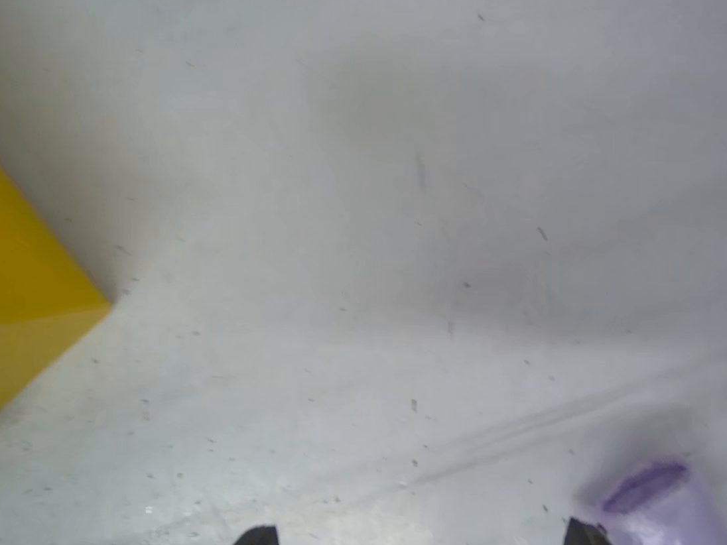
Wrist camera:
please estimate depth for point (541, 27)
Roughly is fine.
Roughly 17 cm.
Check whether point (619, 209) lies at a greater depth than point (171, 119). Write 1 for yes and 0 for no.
0
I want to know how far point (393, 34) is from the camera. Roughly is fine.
Roughly 18 cm.
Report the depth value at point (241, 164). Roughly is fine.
Roughly 18 cm.
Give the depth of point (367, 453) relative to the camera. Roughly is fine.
Roughly 17 cm.
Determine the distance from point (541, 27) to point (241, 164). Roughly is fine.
Roughly 13 cm.
